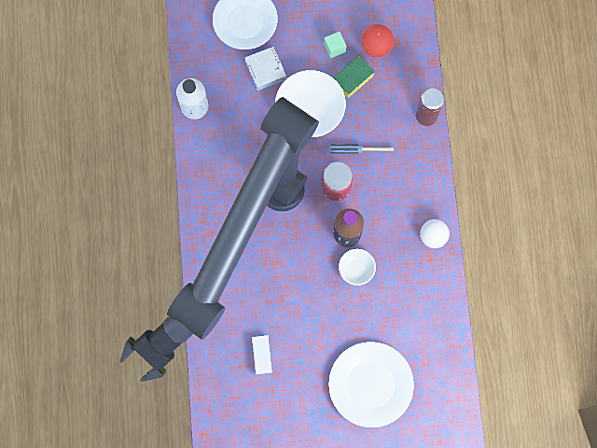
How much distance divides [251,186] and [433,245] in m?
0.538

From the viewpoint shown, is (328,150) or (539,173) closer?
(328,150)

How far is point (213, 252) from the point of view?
2.250 m

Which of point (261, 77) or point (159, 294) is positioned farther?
point (159, 294)

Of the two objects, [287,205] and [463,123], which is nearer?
[287,205]

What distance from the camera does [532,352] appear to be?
326.5 cm

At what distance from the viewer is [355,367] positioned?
2548mm

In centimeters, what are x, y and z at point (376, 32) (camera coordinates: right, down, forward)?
(18.4, -45.4, 265.4)

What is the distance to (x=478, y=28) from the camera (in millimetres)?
3487

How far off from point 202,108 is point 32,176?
37.41 inches

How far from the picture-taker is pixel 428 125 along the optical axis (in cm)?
267.1

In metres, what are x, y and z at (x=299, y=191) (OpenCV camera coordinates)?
(0.003, -0.075, 2.607)

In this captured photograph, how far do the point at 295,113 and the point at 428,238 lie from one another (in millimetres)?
520

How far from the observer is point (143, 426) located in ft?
10.558

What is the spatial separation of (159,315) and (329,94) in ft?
3.166

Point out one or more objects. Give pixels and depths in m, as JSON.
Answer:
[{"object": "can", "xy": [429, 106], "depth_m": 2.550}, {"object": "plate", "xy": [244, 22], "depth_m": 2.732}]

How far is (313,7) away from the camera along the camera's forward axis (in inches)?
108.10

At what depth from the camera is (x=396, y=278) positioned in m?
2.597
